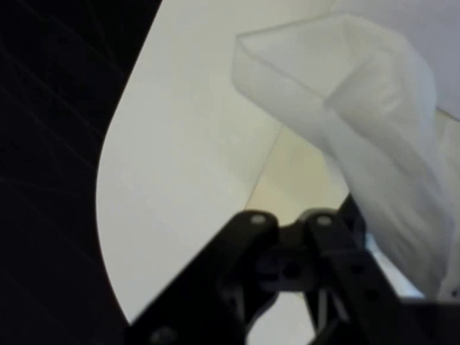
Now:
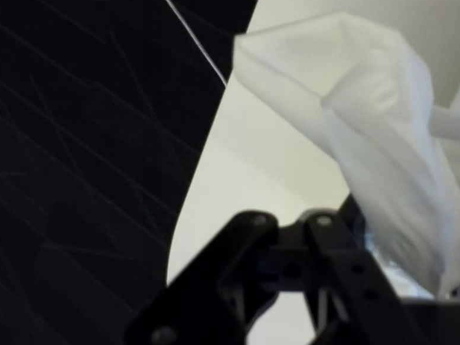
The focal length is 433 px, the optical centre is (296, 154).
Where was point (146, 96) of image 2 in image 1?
[105, 36]
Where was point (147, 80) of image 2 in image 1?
[107, 19]
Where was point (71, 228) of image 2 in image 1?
[18, 163]
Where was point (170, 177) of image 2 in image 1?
hidden
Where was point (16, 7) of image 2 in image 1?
out of view
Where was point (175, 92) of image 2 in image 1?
[135, 35]
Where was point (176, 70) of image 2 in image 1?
[137, 12]
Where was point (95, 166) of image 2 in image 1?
[47, 101]
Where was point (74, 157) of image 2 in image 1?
[25, 90]
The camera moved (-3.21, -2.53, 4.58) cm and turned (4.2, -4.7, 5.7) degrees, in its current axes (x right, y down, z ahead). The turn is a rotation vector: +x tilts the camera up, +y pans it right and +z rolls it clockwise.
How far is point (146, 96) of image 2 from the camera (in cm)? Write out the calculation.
In image 1: (105, 36)
Lens distortion: small
With the camera's turn undone = (105, 36) rotated by (-4.2, 4.7, -5.7) degrees = (140, 89)
Parallax in y = 89 - 96 = -7 px, too small to triangulate
Depth by eye ~ 116.7 cm
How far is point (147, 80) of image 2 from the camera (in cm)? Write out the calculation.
In image 1: (107, 19)
Lens distortion: small
With the camera's turn undone = (107, 19) rotated by (-4.2, 4.7, -5.7) degrees = (141, 73)
Parallax in y = 73 - 80 = -7 px, too small to triangulate
Depth by eye ~ 116.0 cm
